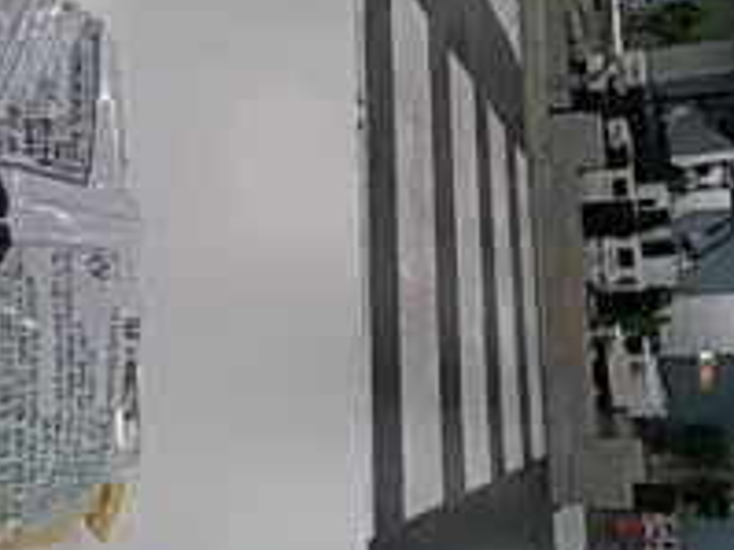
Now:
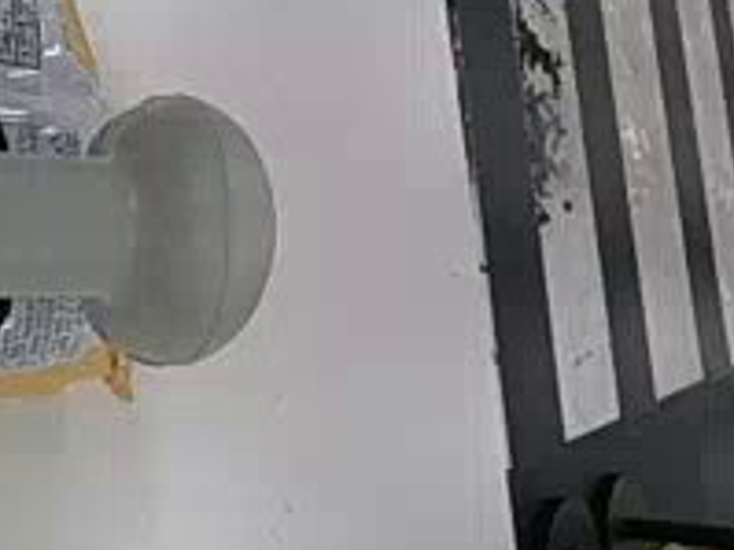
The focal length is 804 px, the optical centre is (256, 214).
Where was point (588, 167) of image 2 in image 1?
[371, 293]
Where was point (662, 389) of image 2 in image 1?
[409, 510]
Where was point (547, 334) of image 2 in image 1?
hidden
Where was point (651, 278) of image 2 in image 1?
[410, 404]
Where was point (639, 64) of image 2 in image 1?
[419, 206]
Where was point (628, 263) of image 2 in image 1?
[394, 389]
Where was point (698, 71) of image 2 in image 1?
[463, 220]
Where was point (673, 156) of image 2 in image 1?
[437, 293]
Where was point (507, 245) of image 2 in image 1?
hidden
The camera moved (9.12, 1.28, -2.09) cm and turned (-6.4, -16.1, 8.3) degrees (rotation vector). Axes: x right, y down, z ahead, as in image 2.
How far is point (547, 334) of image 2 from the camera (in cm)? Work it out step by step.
Same point in image 1: hidden, so can't triangulate
Estimated depth ≈ 226.2 cm
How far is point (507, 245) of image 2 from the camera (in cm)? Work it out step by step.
Same point in image 1: hidden, so can't triangulate
Estimated depth ≈ 216.9 cm
